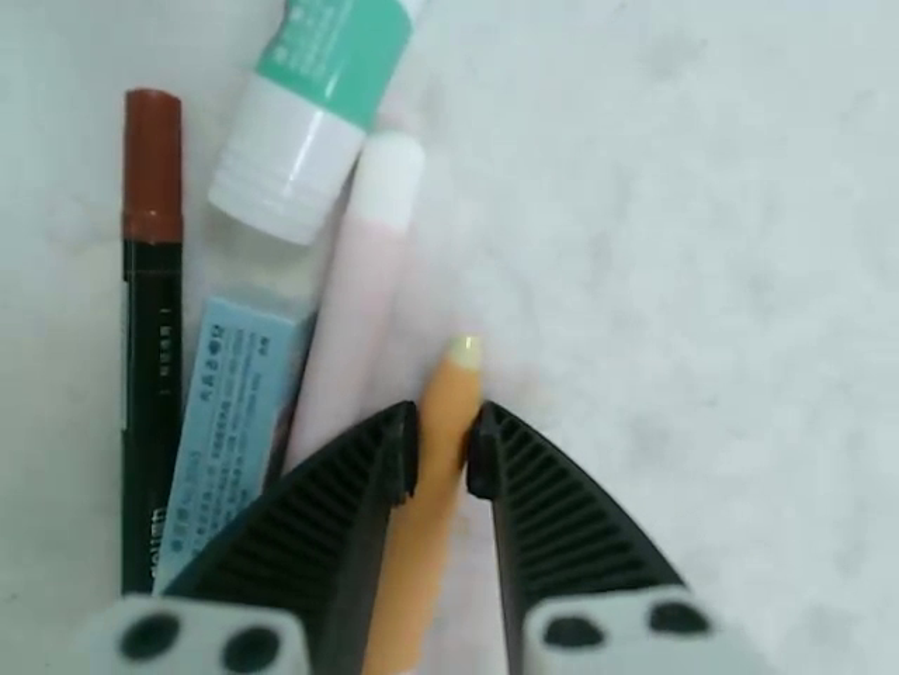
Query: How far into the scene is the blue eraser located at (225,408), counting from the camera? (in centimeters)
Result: That's 12.9 centimeters.
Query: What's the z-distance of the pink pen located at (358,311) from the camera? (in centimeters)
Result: The depth is 13.3 centimeters.
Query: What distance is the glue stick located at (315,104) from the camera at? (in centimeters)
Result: That's 11.6 centimeters.
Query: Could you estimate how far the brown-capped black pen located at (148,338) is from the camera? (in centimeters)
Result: 13.1 centimeters from the camera.
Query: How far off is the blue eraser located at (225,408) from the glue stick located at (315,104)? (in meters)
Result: Somewhere around 0.062 meters.
